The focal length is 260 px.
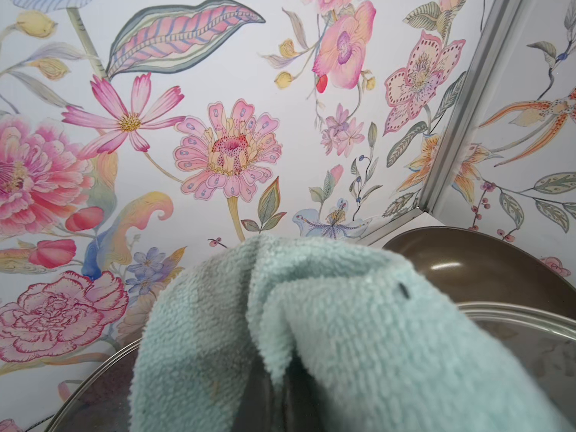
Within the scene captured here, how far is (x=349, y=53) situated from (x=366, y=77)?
0.172 ft

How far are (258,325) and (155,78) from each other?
0.259 metres

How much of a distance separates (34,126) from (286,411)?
29.5cm

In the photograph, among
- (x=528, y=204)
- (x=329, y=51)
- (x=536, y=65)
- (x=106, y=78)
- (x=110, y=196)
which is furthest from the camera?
(x=528, y=204)

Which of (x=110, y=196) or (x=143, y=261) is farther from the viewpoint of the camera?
(x=143, y=261)

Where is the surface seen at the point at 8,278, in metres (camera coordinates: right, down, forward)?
(-0.307, 0.064, 0.269)

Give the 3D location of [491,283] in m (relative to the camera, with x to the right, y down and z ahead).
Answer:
(0.354, 0.110, 0.462)

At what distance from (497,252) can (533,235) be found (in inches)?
5.39

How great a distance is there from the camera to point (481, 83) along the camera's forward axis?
489 millimetres

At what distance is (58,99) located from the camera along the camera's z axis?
0.707ft

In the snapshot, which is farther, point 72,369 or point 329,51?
point 72,369

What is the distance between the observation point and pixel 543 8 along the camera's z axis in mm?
405

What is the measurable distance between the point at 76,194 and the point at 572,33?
2.277 ft

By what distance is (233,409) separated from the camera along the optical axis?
88 millimetres

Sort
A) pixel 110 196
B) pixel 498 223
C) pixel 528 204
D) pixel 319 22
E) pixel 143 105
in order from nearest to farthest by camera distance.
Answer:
pixel 143 105
pixel 110 196
pixel 319 22
pixel 528 204
pixel 498 223

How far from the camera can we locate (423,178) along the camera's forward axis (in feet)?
2.115

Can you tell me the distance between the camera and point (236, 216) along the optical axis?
402 millimetres

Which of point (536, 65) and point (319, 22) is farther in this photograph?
point (536, 65)

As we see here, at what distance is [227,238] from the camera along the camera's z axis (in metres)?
0.417

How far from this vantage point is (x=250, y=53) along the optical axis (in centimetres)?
28.2

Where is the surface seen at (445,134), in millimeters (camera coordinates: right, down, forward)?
(344, -169, 575)

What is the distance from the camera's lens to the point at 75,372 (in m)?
0.384

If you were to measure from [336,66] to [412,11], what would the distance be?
0.133 meters
